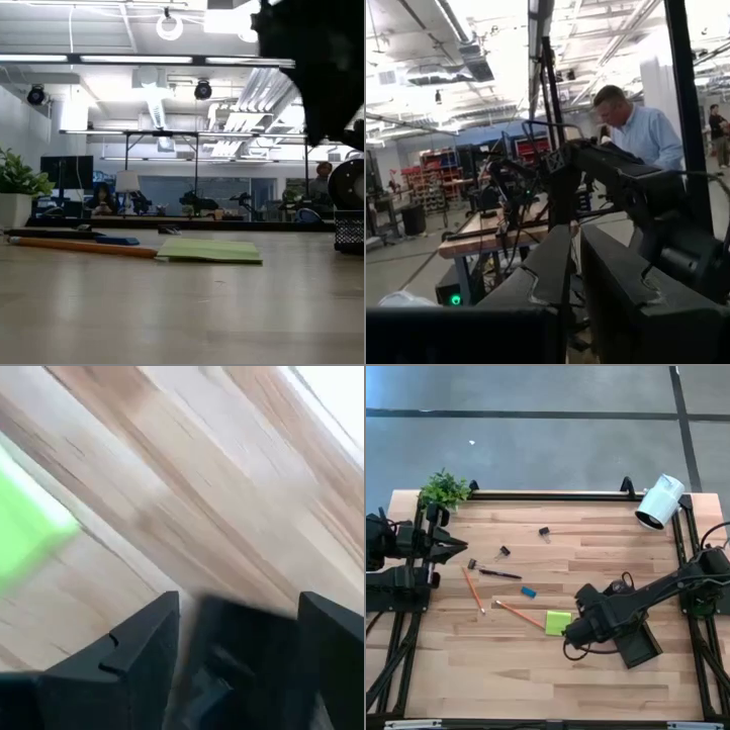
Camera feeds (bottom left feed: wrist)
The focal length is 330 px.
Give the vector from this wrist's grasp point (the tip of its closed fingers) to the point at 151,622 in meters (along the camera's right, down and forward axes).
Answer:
(-0.028, 0.000, -0.025)

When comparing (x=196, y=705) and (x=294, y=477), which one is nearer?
(x=196, y=705)

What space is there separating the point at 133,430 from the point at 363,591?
209mm

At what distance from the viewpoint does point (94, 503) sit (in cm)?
20.4

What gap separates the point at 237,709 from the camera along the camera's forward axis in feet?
0.682

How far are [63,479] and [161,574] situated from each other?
0.081m

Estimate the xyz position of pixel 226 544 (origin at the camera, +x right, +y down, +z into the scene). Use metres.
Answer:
(0.031, -0.002, 0.222)

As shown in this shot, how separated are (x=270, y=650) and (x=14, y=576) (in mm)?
162

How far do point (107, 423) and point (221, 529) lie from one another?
9.8cm

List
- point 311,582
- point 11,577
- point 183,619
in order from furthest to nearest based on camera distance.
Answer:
point 311,582
point 183,619
point 11,577

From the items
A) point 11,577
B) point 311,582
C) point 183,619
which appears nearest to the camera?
point 11,577

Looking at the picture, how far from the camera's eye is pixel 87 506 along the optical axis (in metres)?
0.203

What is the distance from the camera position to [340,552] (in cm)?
24.4

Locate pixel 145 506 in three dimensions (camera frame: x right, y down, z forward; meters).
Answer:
(-0.023, -0.026, 0.211)

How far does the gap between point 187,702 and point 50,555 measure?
4.80 inches

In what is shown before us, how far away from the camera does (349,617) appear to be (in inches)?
3.16

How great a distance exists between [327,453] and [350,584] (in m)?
0.104

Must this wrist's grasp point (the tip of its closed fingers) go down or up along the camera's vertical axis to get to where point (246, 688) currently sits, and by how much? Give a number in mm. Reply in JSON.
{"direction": "down", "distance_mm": 72}

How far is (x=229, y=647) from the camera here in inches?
8.26

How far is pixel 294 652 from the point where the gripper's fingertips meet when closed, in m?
0.128

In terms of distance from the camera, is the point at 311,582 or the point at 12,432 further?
the point at 311,582

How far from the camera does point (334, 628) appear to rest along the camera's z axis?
78mm

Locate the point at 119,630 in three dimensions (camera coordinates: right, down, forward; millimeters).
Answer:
(-14, 19, 78)

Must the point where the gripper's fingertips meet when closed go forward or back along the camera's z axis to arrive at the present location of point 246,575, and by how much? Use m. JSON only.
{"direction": "forward", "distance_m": 0.117}

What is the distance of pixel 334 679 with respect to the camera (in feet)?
0.258

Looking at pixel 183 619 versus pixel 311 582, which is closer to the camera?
pixel 183 619

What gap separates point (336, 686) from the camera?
7.8 centimetres
